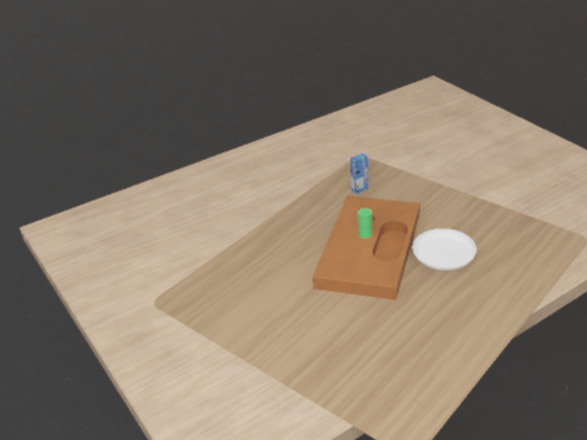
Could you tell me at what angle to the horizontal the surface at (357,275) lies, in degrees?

2

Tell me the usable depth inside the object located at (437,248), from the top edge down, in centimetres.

1.1

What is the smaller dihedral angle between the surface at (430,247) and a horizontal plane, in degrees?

2

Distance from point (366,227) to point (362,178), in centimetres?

16.1

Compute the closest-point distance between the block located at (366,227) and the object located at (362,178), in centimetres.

3.7

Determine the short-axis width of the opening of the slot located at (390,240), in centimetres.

4.3

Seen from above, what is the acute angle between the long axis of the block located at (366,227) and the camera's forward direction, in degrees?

20

